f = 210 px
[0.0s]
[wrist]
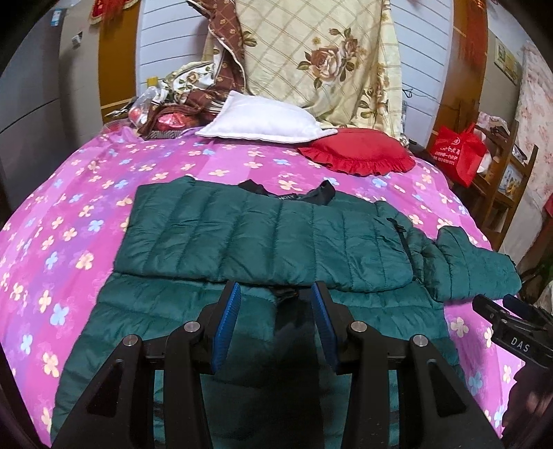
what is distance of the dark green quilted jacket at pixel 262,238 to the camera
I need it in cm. 24.1
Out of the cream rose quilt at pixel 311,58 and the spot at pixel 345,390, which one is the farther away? cream rose quilt at pixel 311,58
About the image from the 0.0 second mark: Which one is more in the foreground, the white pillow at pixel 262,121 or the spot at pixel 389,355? spot at pixel 389,355
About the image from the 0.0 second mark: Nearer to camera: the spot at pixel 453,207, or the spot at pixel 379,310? spot at pixel 379,310
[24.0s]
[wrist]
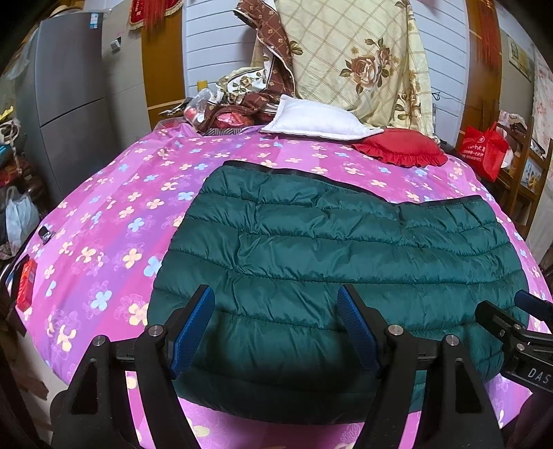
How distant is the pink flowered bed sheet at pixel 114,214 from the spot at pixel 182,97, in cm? 107.0
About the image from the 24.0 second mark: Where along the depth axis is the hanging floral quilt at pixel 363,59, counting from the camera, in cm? 68.4
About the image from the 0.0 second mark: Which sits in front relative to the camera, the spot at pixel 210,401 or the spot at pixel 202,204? spot at pixel 210,401
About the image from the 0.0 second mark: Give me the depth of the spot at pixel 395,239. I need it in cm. 27.5
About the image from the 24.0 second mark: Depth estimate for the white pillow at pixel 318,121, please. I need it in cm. 68.1
